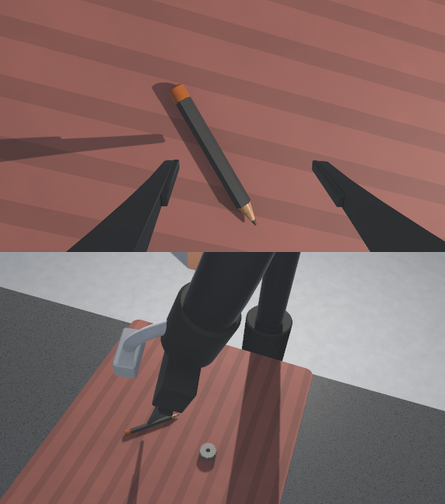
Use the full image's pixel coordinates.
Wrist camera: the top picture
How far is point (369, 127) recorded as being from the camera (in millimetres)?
191

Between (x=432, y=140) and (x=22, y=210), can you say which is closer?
(x=22, y=210)

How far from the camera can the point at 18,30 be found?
0.170 metres

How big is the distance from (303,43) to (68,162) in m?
0.148

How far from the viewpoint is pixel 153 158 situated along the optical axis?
174 millimetres

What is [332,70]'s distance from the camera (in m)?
0.191

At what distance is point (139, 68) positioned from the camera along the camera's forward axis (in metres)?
0.177

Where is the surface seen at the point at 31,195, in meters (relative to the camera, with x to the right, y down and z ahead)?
(-0.098, 0.036, 0.165)

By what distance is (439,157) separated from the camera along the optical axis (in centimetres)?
19.5

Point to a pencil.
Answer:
(212, 150)

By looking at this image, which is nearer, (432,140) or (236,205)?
(236,205)

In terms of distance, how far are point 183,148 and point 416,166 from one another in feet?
0.461

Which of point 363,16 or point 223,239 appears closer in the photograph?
point 223,239

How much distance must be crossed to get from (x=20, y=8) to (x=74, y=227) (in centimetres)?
12.0

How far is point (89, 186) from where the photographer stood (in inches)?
6.63

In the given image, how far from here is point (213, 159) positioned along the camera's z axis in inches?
6.66

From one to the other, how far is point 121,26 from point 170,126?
0.062 meters

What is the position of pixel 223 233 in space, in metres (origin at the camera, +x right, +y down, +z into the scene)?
(0.001, 0.059, 0.175)
